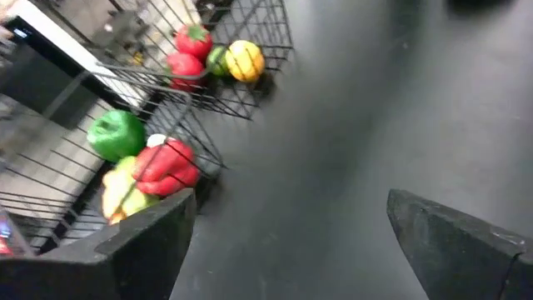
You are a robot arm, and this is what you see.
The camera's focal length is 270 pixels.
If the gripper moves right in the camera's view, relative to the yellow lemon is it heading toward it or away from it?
away from it
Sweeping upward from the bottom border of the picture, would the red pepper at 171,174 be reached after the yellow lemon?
no
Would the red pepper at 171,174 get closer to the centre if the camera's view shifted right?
no
